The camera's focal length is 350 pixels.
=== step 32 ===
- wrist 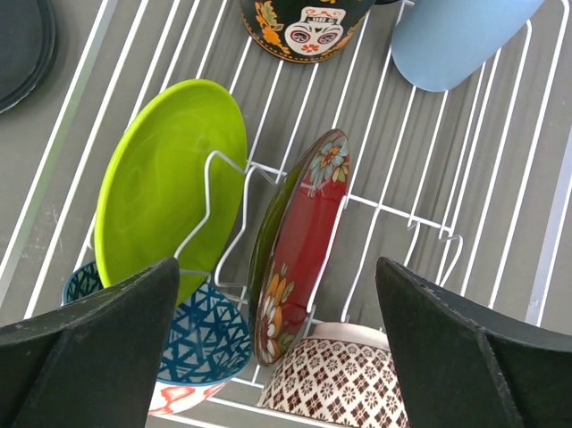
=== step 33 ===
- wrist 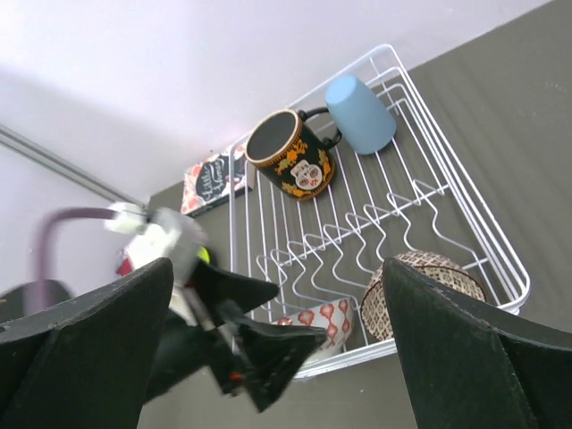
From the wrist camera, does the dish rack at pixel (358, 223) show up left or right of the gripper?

I'd say right.

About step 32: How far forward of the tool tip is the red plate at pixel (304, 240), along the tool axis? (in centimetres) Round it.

Approx. 6 cm.

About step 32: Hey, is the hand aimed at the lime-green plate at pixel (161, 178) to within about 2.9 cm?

no

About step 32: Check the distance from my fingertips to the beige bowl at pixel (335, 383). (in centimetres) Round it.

I estimate 10 cm.

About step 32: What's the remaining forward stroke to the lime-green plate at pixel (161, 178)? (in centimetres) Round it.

6 cm from the fingertips.

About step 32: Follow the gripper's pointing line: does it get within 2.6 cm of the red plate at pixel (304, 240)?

no

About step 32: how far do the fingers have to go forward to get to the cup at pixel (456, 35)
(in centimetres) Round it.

Something like 20 cm.

